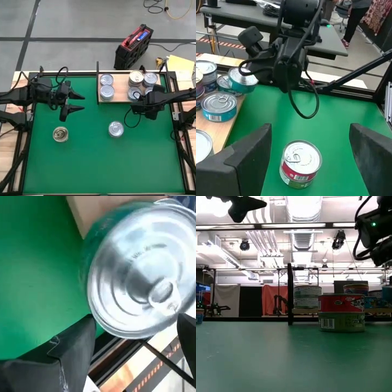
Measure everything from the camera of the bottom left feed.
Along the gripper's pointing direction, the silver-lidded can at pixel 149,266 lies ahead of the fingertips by 0.9 centimetres.
